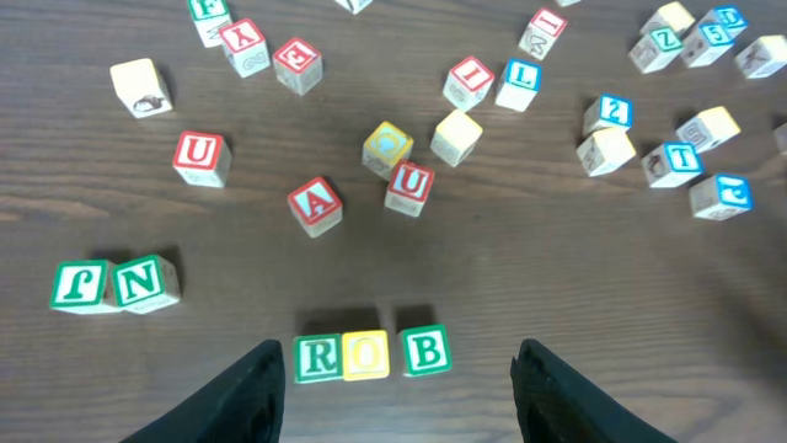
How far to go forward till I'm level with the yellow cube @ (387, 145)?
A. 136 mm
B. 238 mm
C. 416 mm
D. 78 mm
B.

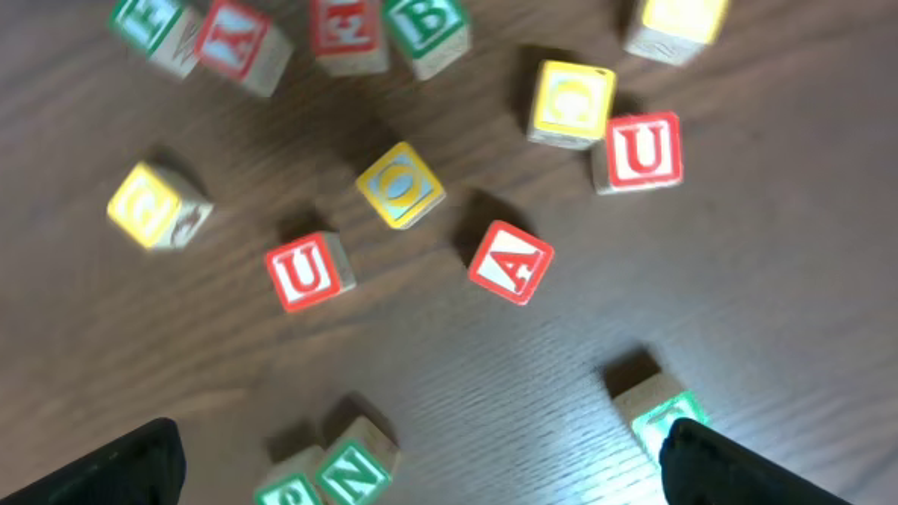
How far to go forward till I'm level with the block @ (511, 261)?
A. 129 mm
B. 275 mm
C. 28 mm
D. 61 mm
A.

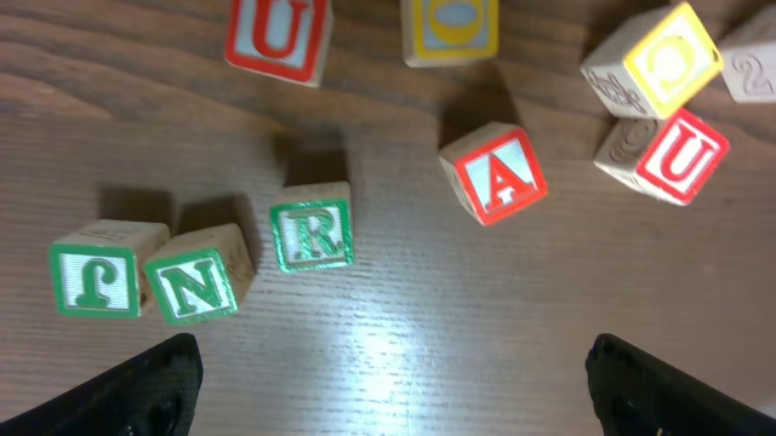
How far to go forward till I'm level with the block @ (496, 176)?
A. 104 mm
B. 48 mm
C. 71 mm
C.

